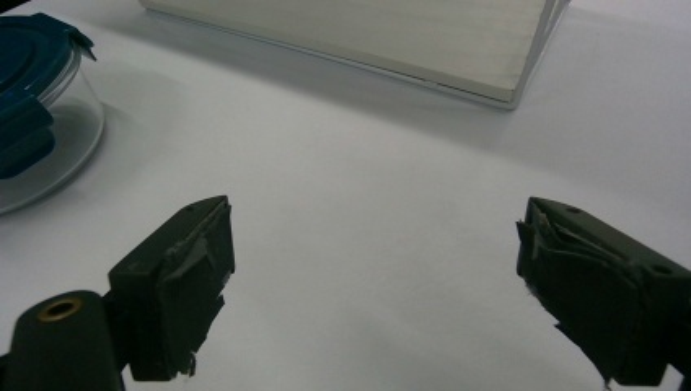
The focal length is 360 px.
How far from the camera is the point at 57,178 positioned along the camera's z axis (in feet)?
0.776

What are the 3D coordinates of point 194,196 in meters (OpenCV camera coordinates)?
(-0.094, 0.001, 0.222)

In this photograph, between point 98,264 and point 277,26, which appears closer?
point 98,264

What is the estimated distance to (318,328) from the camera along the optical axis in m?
0.166

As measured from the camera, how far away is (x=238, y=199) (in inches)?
8.52

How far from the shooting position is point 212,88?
0.945 feet

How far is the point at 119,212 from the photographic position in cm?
21.9

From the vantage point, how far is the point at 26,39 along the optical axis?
8.48 inches

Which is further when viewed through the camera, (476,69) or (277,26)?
(277,26)

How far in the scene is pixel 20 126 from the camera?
0.612 feet

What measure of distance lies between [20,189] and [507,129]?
322 mm

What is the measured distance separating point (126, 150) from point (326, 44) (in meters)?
0.171

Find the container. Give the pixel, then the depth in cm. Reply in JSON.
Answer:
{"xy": [33, 90], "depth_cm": 18.7}

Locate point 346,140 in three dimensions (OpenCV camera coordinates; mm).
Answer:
(1, -36, 237)

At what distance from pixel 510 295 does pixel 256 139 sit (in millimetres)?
183

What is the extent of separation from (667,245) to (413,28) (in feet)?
0.726

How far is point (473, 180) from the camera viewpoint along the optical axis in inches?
8.19

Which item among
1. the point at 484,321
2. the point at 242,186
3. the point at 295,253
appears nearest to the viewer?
the point at 484,321
